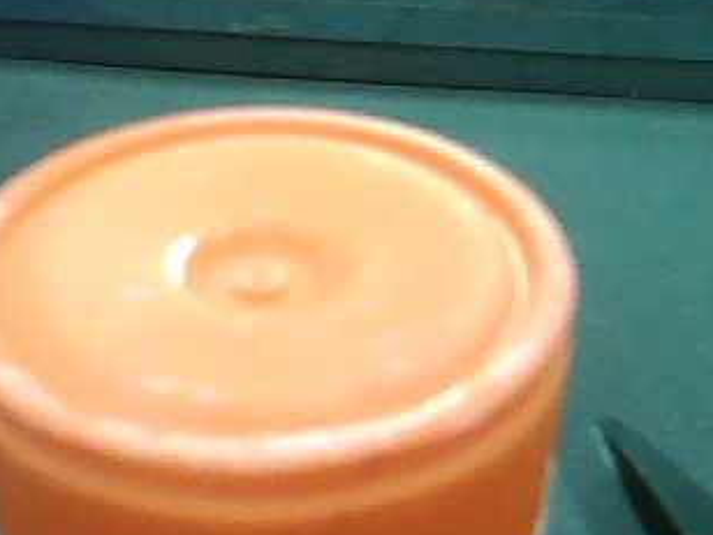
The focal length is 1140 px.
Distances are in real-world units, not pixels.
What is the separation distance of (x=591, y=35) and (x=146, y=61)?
433 millimetres

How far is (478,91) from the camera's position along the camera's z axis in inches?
44.23

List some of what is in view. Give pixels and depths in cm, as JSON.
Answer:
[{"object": "orange capacitor", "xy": [255, 438], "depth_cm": 7.3}]

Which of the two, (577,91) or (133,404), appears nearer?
(133,404)

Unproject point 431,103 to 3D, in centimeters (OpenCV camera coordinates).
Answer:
(7.1, -15.6, 108.7)

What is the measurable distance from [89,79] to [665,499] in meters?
1.055

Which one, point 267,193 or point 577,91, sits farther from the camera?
point 577,91

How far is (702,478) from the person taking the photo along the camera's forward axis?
1.929 ft

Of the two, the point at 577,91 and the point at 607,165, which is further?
the point at 577,91

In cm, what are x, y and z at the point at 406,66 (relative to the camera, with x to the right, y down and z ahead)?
(4.9, -19.8, 112.3)

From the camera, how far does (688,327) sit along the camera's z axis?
0.725 meters

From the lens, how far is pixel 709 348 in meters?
0.704

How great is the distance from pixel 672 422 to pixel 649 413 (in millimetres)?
12

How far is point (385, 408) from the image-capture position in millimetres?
75

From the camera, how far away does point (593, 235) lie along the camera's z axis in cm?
83.8

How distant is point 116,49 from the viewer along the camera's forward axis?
113.2cm

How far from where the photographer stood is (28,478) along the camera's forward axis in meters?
0.076
